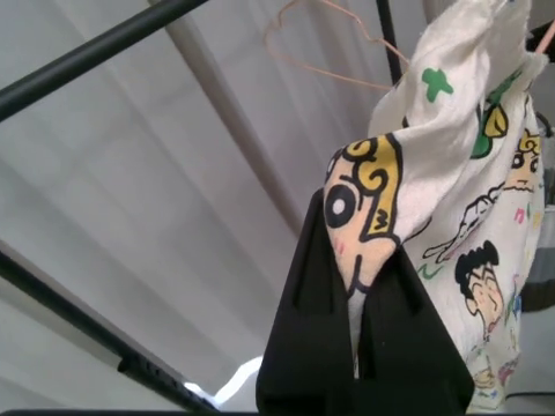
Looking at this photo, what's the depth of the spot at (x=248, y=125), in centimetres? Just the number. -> 101.1
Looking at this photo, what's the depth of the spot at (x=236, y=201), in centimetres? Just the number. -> 106.7
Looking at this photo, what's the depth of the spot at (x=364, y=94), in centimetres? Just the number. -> 116.8
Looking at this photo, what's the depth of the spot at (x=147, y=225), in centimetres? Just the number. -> 95.0
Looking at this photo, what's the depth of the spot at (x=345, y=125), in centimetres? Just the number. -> 115.4
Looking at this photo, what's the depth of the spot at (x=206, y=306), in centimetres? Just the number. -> 112.8
